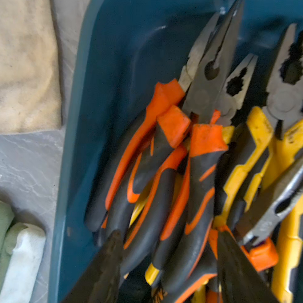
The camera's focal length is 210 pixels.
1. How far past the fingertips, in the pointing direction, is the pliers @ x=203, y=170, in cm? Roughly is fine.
about 3 cm
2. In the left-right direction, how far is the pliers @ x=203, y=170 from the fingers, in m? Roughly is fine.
right by 0.02 m
